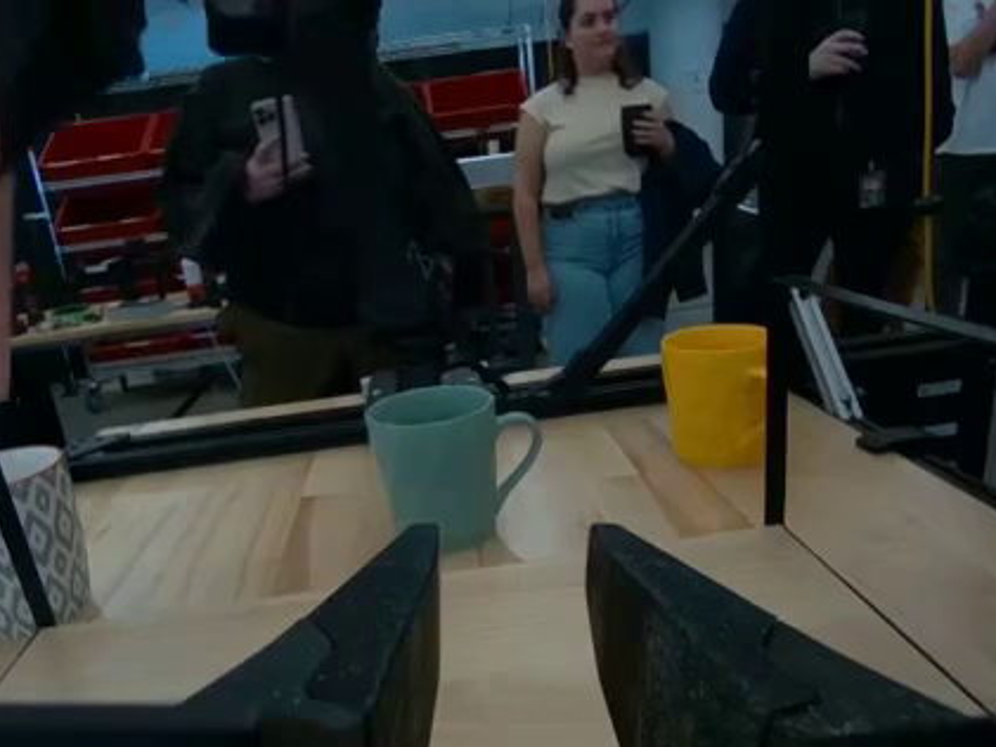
the teal green mug left/right of gripper: left
